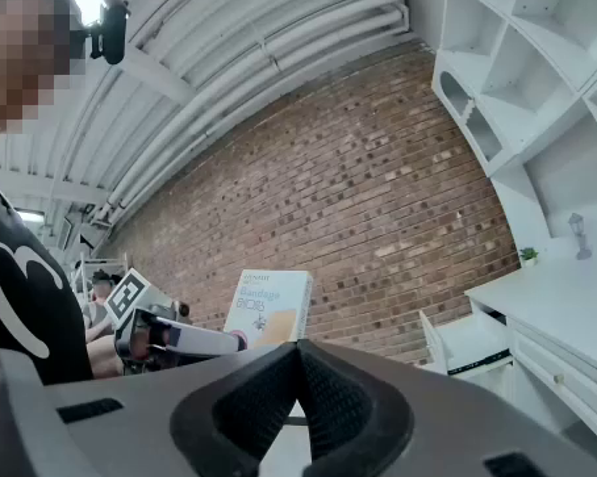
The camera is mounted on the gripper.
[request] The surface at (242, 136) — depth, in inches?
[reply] about 62.6 in
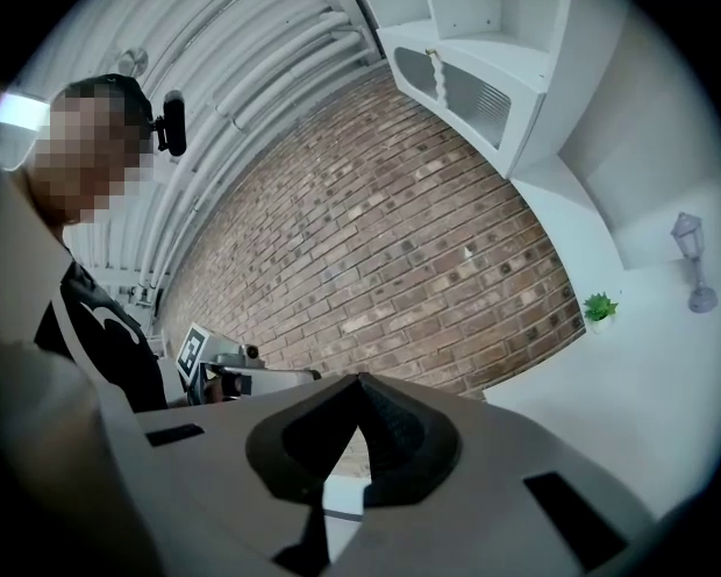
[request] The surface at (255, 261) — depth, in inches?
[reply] about 36.4 in
